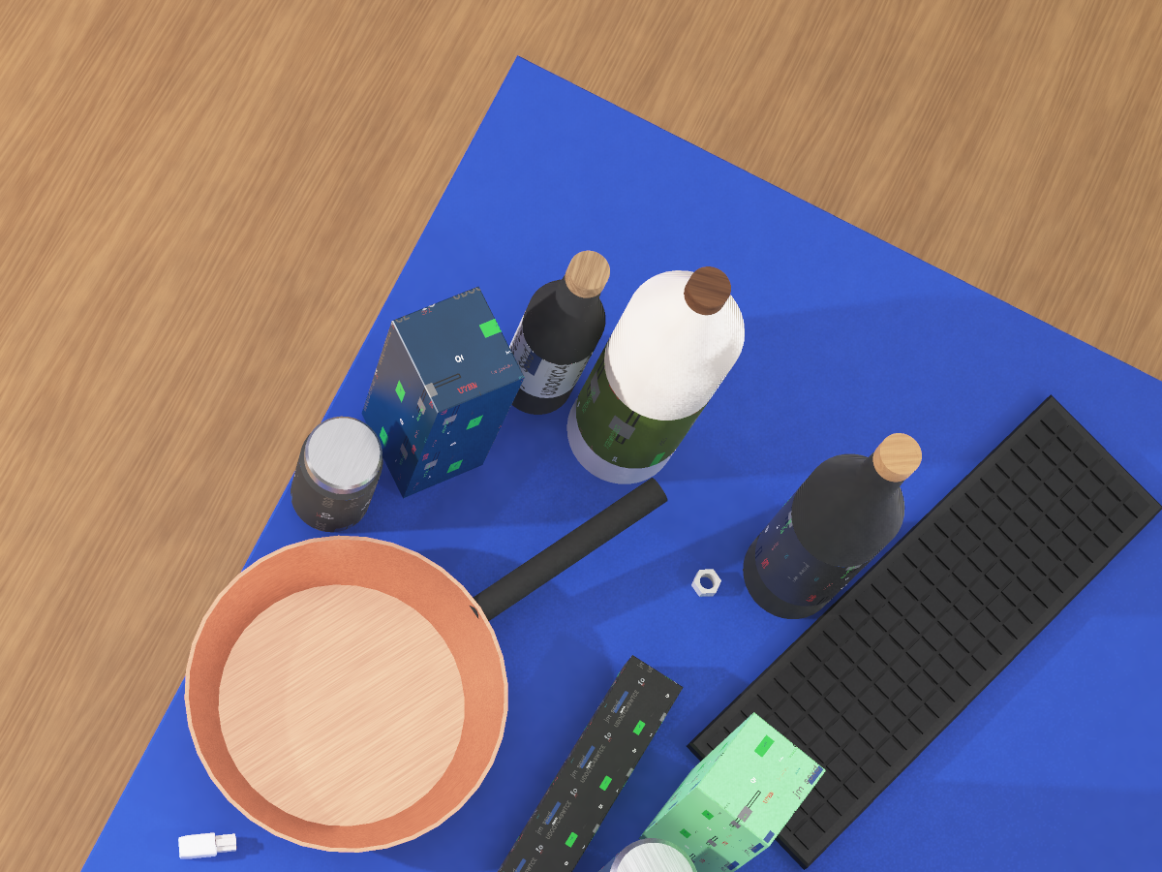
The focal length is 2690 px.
From the viewpoint of this photo, the point at (977, 137) is 3.1 m away.
The scene depth at the point at (1080, 818) is 2.1 m.
Between the box at (737, 797) and the point at (293, 814), the distance is 0.3 m.
